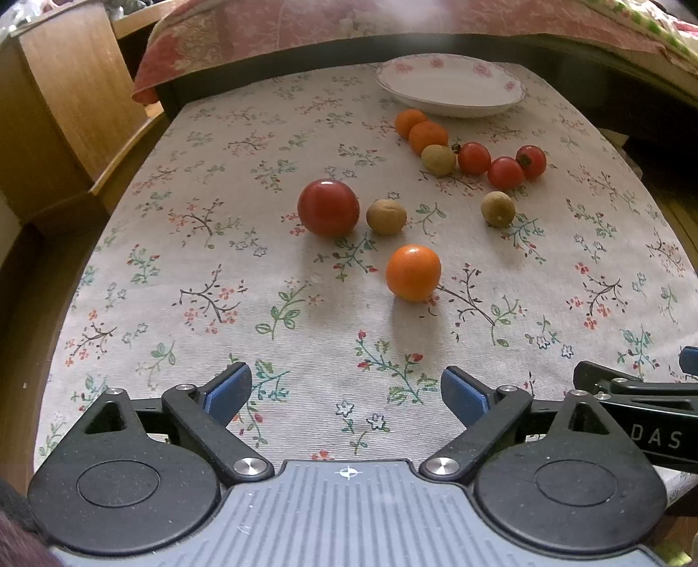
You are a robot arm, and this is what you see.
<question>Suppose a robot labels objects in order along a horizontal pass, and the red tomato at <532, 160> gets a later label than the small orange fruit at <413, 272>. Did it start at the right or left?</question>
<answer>left</answer>
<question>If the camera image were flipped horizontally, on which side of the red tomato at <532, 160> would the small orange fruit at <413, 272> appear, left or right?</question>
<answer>right</answer>
